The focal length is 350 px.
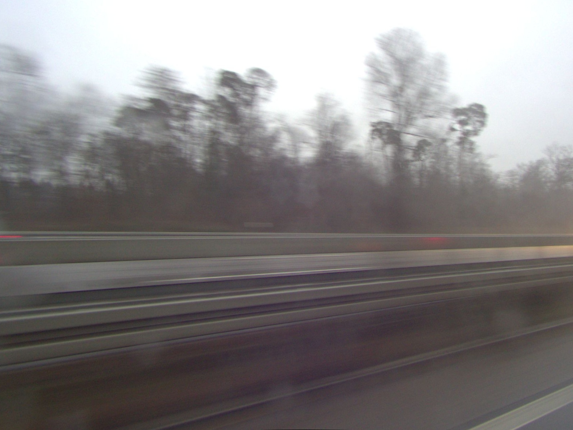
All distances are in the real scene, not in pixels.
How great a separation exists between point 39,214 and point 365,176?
3546cm

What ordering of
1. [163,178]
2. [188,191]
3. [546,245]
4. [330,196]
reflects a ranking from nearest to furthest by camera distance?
[546,245]
[330,196]
[163,178]
[188,191]

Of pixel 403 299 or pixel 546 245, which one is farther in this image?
pixel 546 245

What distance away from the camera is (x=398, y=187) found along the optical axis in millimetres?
43461

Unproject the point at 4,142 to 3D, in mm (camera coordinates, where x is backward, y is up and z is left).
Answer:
(-43344, 8099, 32847)

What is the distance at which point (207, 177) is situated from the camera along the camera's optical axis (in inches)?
1980

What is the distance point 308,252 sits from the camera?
3915mm

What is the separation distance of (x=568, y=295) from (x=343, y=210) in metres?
29.1

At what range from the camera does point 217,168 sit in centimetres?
5054

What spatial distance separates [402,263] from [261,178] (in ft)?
132

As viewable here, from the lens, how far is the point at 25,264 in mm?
2674

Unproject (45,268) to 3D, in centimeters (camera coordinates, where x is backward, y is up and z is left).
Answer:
(-274, -38, 179)

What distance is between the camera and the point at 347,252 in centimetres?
420

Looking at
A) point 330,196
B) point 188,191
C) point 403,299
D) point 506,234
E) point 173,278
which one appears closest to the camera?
point 173,278

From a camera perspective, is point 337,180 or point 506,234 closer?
point 506,234

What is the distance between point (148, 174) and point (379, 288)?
31071mm

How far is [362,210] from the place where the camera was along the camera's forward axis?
36043mm

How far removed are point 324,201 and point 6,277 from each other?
105ft

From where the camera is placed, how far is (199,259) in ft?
11.0

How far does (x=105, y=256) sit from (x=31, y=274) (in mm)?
478

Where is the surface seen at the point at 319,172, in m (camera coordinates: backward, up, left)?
(-40.32, 4.64, -3.81)

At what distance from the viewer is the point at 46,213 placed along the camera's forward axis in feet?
9.35

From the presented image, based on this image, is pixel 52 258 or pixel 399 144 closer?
pixel 52 258
